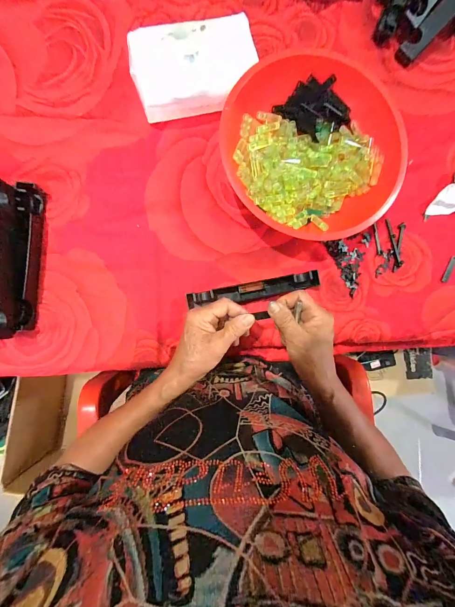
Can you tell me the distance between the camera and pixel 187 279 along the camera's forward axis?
39.5cm

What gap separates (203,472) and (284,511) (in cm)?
6.5

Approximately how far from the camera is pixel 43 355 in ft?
1.253

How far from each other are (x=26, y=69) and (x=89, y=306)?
361 mm

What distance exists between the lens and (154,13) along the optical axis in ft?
1.370

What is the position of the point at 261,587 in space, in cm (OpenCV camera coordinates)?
(1.8, 15.5, 14.8)

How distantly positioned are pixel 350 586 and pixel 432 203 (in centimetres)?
50.6

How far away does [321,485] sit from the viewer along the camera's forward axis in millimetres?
219

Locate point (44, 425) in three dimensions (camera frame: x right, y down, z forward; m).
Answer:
(-0.504, 0.336, 0.750)

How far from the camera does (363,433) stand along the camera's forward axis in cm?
33.8

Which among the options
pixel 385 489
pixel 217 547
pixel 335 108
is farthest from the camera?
pixel 335 108

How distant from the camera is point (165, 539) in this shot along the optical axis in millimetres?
172

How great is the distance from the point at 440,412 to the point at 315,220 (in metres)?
1.033

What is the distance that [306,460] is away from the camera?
0.239m

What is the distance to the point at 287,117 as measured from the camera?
15.93 inches

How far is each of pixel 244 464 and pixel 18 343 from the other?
1.142 ft

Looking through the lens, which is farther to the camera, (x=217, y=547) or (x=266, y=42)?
(x=266, y=42)

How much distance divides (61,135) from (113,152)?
7.8cm

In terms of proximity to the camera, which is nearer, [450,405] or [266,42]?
[266,42]

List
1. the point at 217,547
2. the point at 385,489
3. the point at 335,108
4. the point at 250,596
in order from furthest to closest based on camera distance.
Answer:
the point at 335,108 → the point at 385,489 → the point at 217,547 → the point at 250,596

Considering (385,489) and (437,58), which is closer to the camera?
(385,489)

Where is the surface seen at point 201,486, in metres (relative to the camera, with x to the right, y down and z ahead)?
(-0.019, 0.138, 0.205)

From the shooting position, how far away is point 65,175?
390 millimetres
